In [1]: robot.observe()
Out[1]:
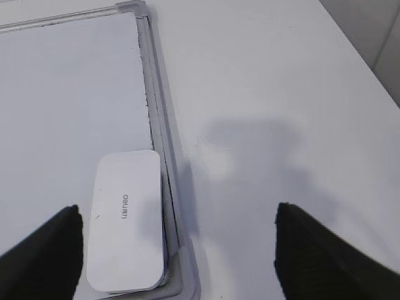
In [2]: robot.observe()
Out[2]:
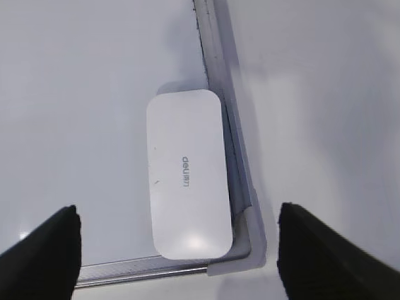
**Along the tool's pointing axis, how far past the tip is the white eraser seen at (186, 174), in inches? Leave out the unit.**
5.5

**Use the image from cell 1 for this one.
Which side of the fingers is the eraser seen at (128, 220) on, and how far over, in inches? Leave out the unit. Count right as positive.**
-1.5

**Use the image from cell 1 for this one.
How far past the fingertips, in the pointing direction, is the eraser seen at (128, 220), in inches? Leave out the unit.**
5.6

